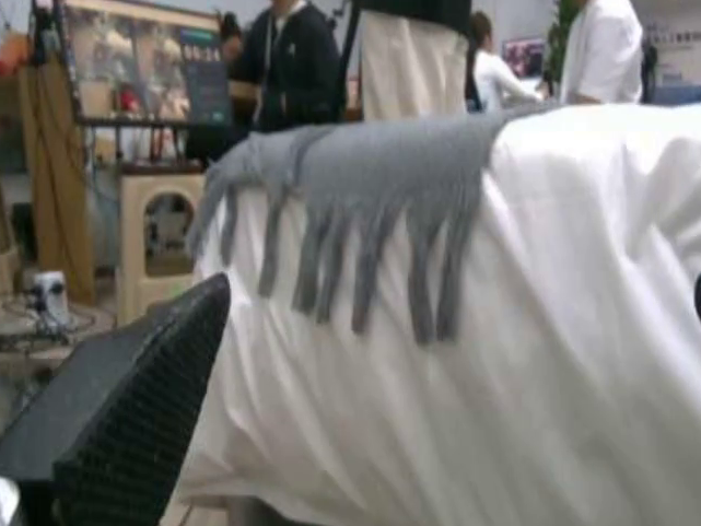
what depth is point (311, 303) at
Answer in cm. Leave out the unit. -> 52.5
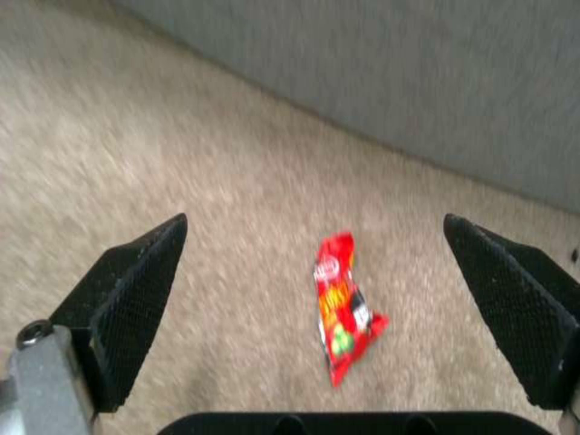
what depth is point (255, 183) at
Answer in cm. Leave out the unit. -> 26.5
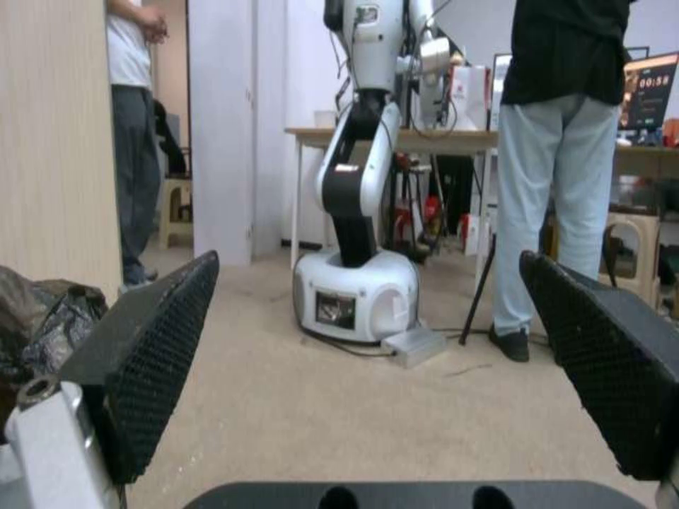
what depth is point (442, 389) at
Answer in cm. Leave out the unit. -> 104.8
